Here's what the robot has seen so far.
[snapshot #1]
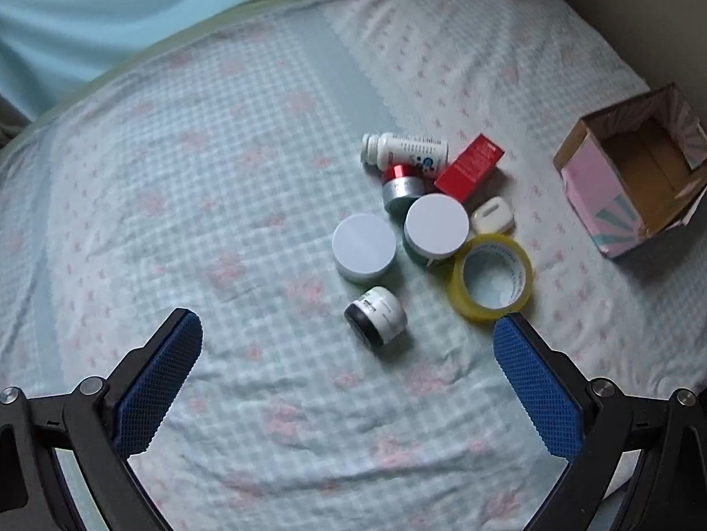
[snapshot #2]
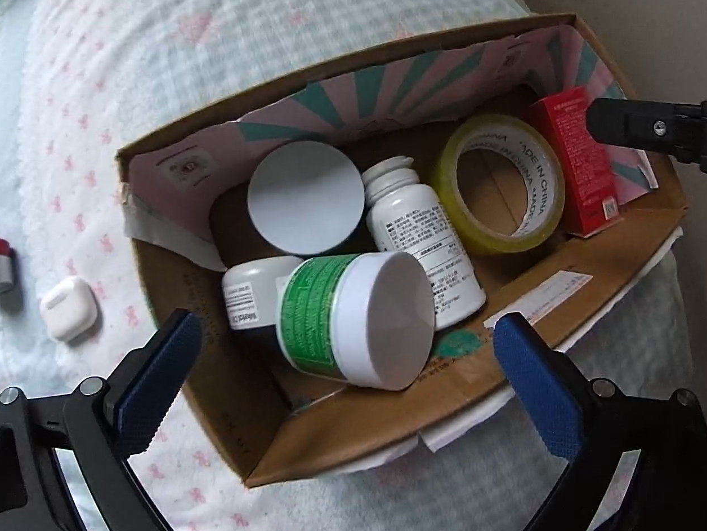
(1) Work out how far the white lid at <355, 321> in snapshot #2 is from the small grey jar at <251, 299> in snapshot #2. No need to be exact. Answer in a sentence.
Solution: The white lid at <355, 321> in snapshot #2 and the small grey jar at <251, 299> in snapshot #2 are 6cm apart.
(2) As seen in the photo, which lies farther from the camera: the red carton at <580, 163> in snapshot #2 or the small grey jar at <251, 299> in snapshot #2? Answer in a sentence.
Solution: Of the red carton at <580, 163> in snapshot #2 and the small grey jar at <251, 299> in snapshot #2, the one sitting further away is the red carton.
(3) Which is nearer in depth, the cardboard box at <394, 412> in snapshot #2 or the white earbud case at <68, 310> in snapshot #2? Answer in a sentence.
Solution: Of the two, the cardboard box at <394, 412> in snapshot #2 and the white earbud case at <68, 310> in snapshot #2, the one nearest the camera is the cardboard box.
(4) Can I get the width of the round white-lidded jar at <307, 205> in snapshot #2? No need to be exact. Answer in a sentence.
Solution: For the round white-lidded jar at <307, 205> in snapshot #2, the width is 7cm.
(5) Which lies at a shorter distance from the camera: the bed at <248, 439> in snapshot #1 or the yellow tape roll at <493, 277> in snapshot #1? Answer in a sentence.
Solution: Depth-wise, of the bed at <248, 439> in snapshot #1 and the yellow tape roll at <493, 277> in snapshot #1, the nearer is the bed.
